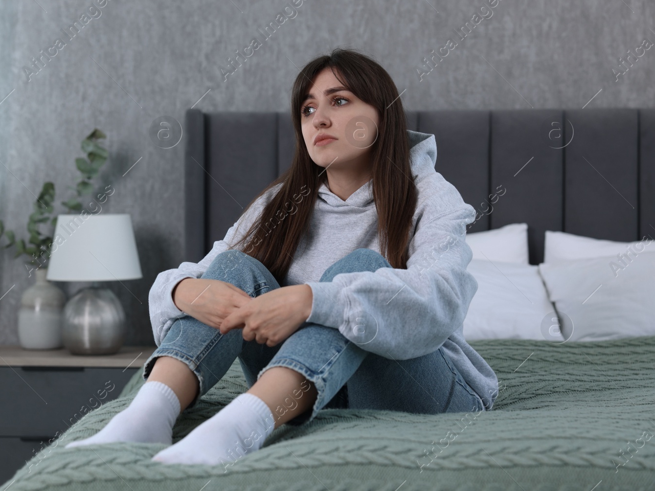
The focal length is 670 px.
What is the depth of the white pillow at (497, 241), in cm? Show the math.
Edges: (465, 240), (527, 238)
Actual span ~ 20.2 cm
Span in the image = sqrt((527 - 465)**2 + (240 - 238)**2) = 62 px
Distance = focal length * actual span / span in the image = 670 * 20.2 / 62 = 218.3 cm
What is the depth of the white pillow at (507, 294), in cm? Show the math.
Edges: (463, 324), (558, 324)
Actual span ~ 27.4 cm
Span in the image = 558 - 463 = 95 px
Distance = focal length * actual span / span in the image = 670 * 27.4 / 95 = 193.2 cm
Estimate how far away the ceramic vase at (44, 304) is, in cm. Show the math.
Edges: (44, 268), (38, 349)
Actual span ~ 28.4 cm
Span in the image = sqrt((44 - 38)**2 + (349 - 268)**2) = 81 px
Distance = focal length * actual span / span in the image = 670 * 28.4 / 81 = 234.9 cm
